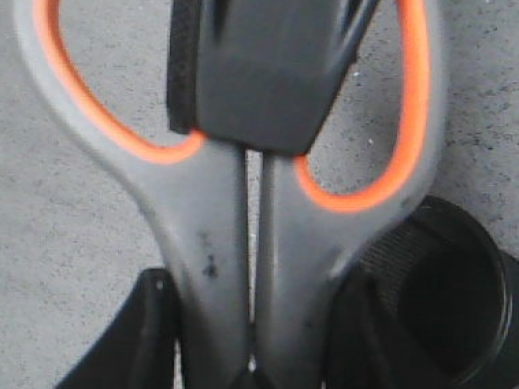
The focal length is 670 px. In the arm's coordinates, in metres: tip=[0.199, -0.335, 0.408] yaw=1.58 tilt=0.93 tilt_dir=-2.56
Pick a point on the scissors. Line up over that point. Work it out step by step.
Scissors: pixel (230, 243)
Spot straight below the gripper: (254, 323)
Gap right in the picture ≈ 0.006 m (measured in the arm's xy plane; from this camera angle, the point appears left of the landing spot)
Gap up in the picture ≈ 0.010 m
Picture right, in the arm's axes = (cos(yaw), sin(yaw)) = (cos(1.58), sin(1.58)) = (-0.009, 1.000)
Picture up, in the arm's axes = (-sin(yaw), cos(yaw)) = (-1.000, -0.009)
Move = gap right × picture right + gap up × picture up = 0.006 × (-0.009, 1.000) + 0.010 × (-1.000, -0.009) = (-0.010, 0.006) m
Target = tip + move = (0.199, -0.335) + (-0.010, 0.006) = (0.189, -0.329) m
Length of the move = √((-0.010)² + 0.006²) = 0.012 m
Lined up to begin with (within 0.02 m)? 0.012 < 0.02, so yes
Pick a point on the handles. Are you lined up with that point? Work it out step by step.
Handles: pixel (410, 77)
Spot straight below the gripper: (254, 323)
Gap right in the picture ≈ 0.031 m
Gap up in the picture ≈ 0.039 m
Picture right, in the arm's axes = (cos(yaw), sin(yaw)) = (cos(1.58), sin(1.58)) = (-0.009, 1.000)
Picture up, in the arm's axes = (-sin(yaw), cos(yaw)) = (-1.000, -0.009)
Move = gap right × picture right + gap up × picture up = 0.031 × (-0.009, 1.000) + 0.039 × (-1.000, -0.009) = (-0.039, 0.031) m
Target = tip + move = (0.199, -0.335) + (-0.039, 0.031) = (0.160, -0.304) m
Length of the move = √((-0.039)² + 0.031²) = 0.050 m
Lined up (within 0.02 m)? 0.050 ≥ 0.02, so no
